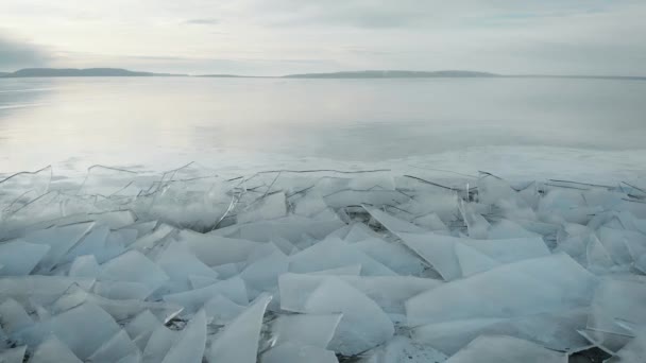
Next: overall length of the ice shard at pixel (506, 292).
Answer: 1.20 meters
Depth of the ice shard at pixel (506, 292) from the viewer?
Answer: 4.06 meters
